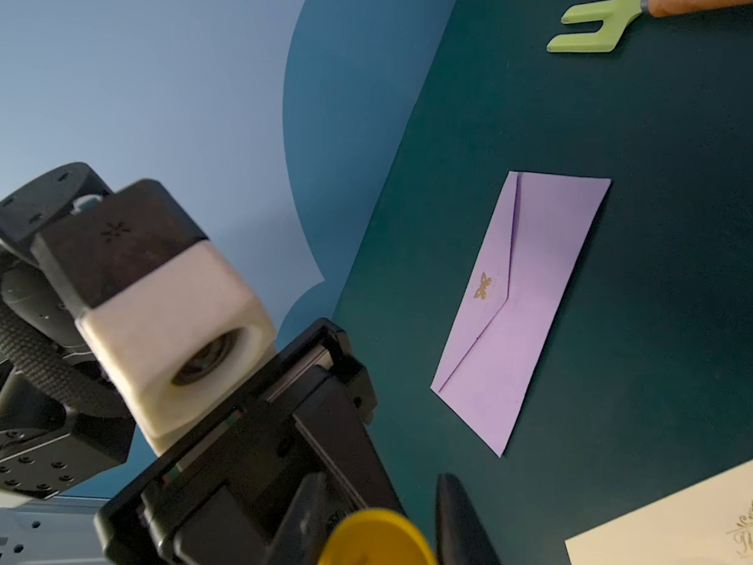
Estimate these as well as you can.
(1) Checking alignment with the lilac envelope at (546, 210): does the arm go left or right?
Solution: Right.
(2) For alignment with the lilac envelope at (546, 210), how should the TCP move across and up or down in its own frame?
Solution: Right 5.9 inches; down 1.3 inches.
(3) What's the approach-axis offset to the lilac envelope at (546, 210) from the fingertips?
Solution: Roughly 11.2 inches.
